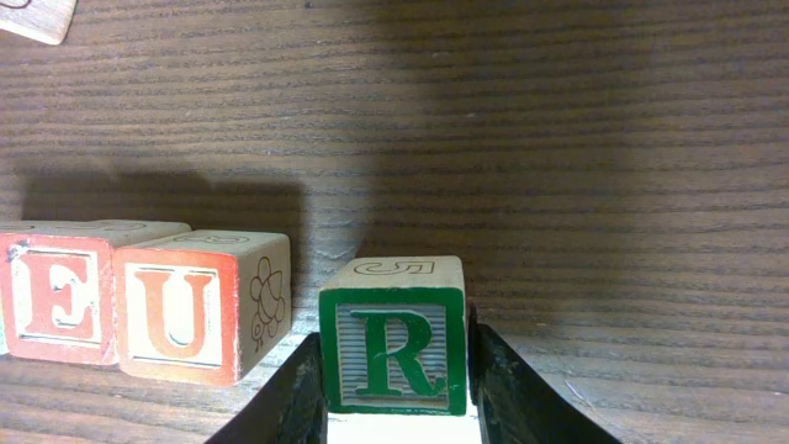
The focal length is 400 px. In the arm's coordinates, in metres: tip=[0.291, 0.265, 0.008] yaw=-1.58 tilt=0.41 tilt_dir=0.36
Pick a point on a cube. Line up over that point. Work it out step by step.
Cube: at (392, 300)
Spot straight below the gripper: (389, 367)
Offset right in the image ≈ 0.003 m
Offset up in the image ≈ 0.020 m
Image right, in the arm's axes = (cos(yaw), sin(yaw)) = (cos(-1.58), sin(-1.58)) = (-0.009, -1.000)
Image up, in the arm's axes = (-sin(yaw), cos(yaw)) = (1.000, -0.009)
Move = offset right · image right + offset up · image up = 0.003 · (-0.009, -1.000) + 0.020 · (1.000, -0.009) = (0.020, -0.003) m
New position = tip + move = (0.291, 0.265) + (0.020, -0.003) = (0.311, 0.262) m
Length of the move = √(0.020² + (-0.003)²) = 0.02022 m
Already lined up (within 0.02 m)? 0.02022 ≥ 0.02, so no
